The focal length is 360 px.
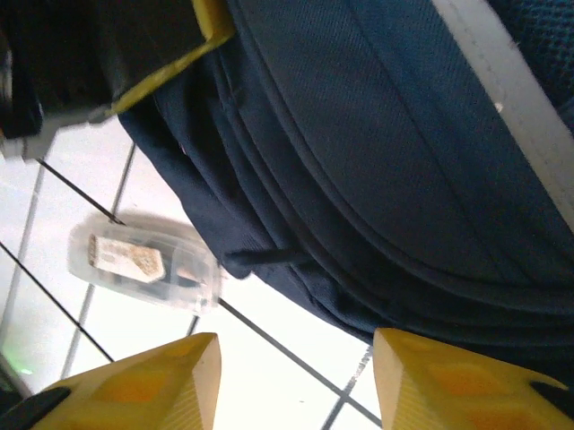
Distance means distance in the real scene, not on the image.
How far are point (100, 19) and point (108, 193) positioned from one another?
17.8cm

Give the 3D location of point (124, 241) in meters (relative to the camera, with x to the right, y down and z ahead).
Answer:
(-0.106, 0.015, 0.229)

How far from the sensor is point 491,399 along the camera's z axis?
58 mm

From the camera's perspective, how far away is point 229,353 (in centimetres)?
21.4

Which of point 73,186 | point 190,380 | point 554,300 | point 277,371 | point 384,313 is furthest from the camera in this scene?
point 73,186

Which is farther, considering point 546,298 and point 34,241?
point 34,241

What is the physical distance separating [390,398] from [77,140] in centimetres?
29.0

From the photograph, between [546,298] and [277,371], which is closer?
[546,298]

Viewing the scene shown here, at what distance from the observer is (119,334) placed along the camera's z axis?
26.1cm

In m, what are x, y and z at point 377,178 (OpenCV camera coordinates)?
(0.028, -0.012, 0.110)

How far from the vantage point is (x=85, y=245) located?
248 mm

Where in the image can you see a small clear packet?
[143,264]

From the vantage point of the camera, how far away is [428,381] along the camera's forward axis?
0.064m

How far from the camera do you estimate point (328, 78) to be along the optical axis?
0.359 ft

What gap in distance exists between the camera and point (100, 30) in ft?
0.350

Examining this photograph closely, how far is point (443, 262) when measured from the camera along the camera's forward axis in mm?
102

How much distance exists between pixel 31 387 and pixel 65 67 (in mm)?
338

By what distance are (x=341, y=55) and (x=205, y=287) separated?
16.0 cm
